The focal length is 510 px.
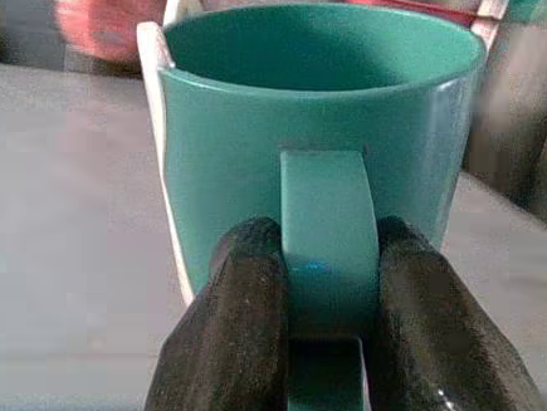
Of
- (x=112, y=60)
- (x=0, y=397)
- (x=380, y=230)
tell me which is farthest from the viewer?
(x=112, y=60)

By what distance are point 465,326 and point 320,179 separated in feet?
0.110

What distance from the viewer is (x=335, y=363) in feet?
0.264

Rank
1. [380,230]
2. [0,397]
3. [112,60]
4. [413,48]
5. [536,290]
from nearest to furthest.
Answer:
1. [380,230]
2. [413,48]
3. [0,397]
4. [536,290]
5. [112,60]

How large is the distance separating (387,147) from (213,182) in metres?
0.036

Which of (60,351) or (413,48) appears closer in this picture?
(413,48)

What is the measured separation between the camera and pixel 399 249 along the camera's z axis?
0.250ft

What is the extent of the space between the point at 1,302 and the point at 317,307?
0.255m

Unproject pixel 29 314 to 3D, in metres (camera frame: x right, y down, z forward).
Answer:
(-0.130, 0.058, 0.268)

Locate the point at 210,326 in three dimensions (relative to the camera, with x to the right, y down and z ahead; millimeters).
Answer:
(-8, 15, 64)

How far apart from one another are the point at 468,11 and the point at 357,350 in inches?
42.53

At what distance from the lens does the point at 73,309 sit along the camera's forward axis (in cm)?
27.7

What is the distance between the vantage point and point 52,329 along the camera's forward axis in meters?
0.260

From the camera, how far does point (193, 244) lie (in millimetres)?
121

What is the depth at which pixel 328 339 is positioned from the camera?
0.077 metres

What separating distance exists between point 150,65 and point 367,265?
2.52 inches

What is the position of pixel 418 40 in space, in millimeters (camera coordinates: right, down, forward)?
(42, -48, 147)

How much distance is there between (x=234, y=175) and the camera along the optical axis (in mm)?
100

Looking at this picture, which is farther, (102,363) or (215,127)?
(102,363)

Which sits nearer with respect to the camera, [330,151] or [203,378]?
[203,378]

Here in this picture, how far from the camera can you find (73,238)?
1.138 feet

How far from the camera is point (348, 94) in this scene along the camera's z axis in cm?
8.7
